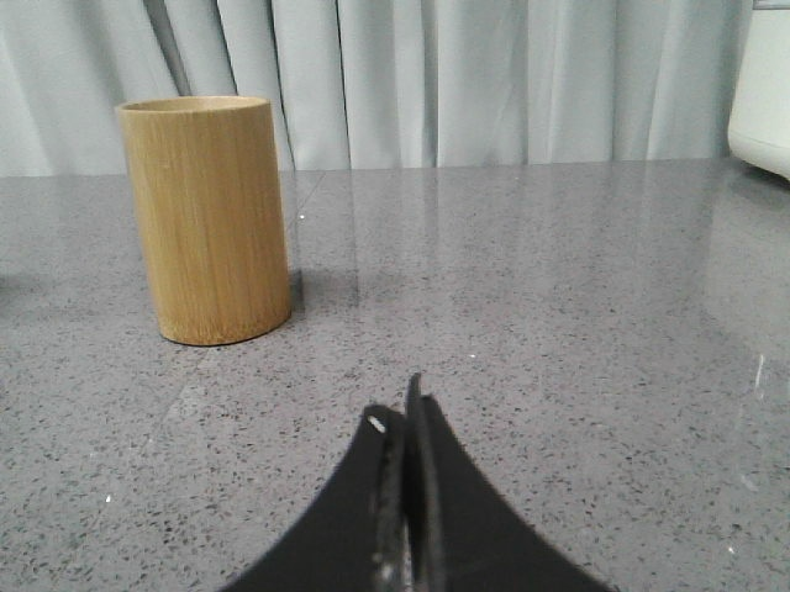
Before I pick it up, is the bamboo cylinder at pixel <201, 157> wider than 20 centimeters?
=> no
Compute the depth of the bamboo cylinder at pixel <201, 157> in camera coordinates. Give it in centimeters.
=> 30.9 centimeters
